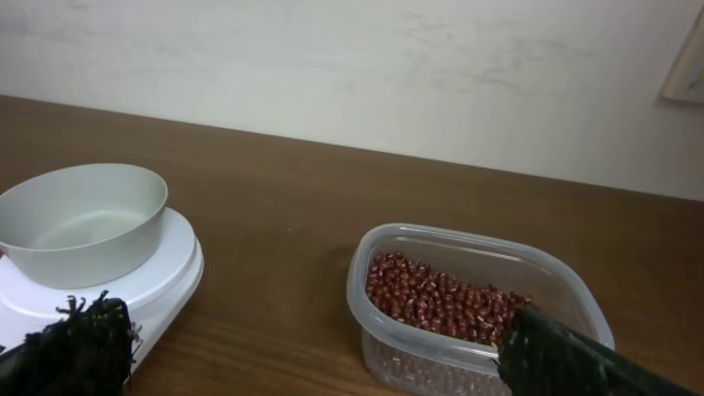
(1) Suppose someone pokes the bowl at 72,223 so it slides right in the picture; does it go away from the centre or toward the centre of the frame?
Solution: Toward the centre
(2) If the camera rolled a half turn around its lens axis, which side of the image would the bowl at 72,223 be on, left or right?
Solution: Right
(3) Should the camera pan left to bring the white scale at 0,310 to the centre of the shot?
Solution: Yes
